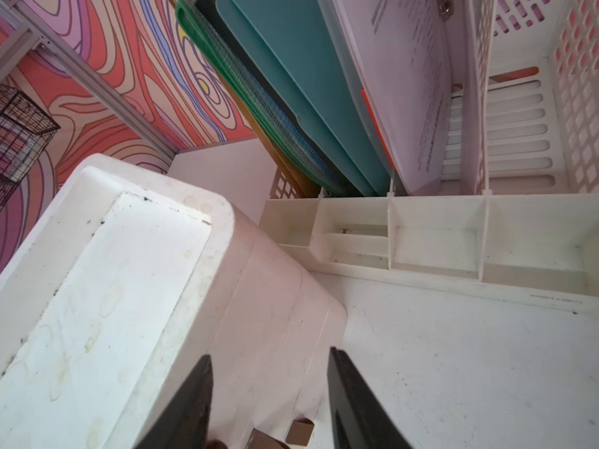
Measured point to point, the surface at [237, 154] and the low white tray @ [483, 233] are 50 cm apart.
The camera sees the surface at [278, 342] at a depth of 20 cm.
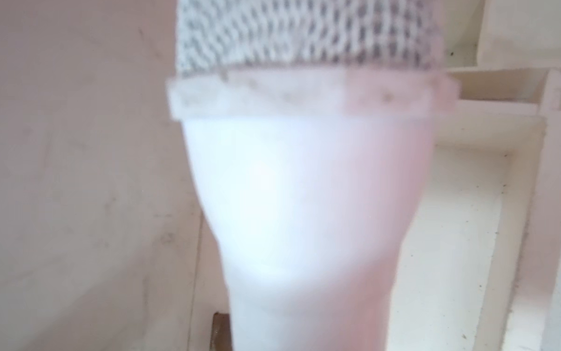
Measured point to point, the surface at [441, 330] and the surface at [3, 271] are 23 cm apart.
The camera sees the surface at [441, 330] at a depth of 20 cm.
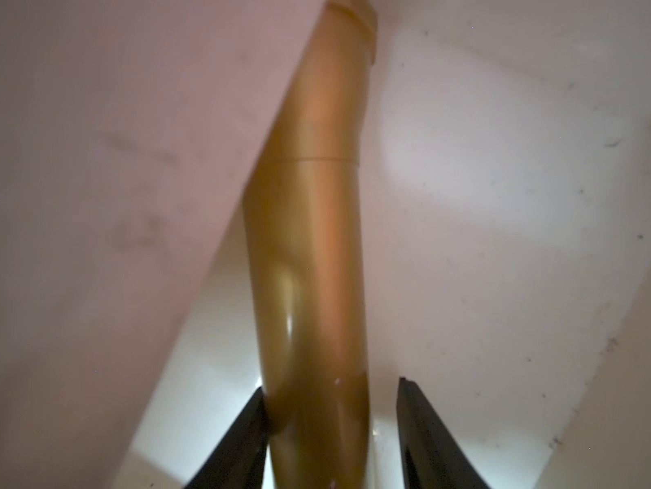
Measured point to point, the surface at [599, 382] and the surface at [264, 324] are 12 cm apart.
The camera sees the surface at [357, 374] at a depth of 7 cm.
